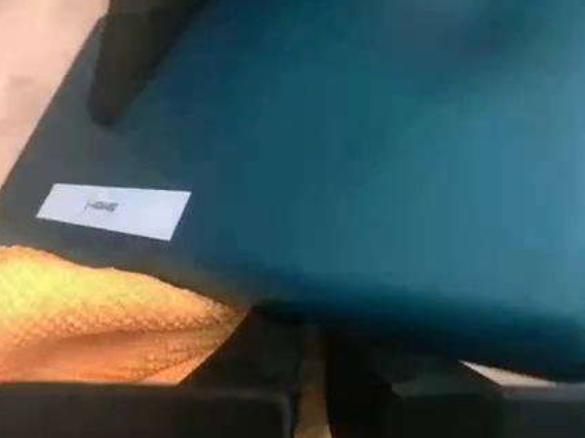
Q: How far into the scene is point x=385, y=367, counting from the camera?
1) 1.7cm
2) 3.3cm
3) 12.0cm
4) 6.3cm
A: 4
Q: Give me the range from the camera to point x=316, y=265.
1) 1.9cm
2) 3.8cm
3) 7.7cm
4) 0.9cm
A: 3
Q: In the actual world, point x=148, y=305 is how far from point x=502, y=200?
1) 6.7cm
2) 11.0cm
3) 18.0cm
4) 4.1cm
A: 1
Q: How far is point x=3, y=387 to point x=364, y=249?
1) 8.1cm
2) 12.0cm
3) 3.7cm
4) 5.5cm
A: 4
